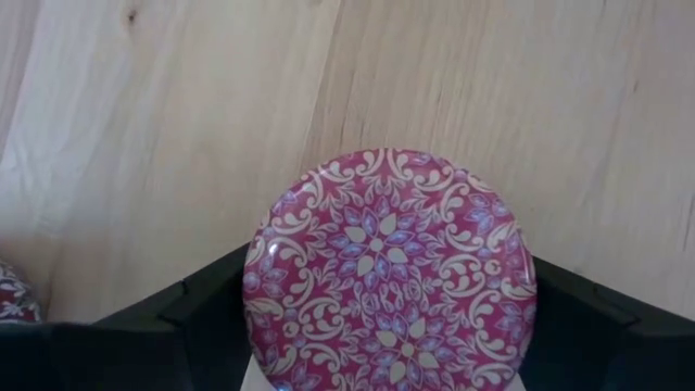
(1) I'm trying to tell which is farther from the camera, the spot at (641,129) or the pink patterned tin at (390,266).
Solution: the spot at (641,129)
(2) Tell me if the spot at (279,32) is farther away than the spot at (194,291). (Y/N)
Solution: Y
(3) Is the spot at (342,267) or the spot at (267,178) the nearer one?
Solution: the spot at (342,267)
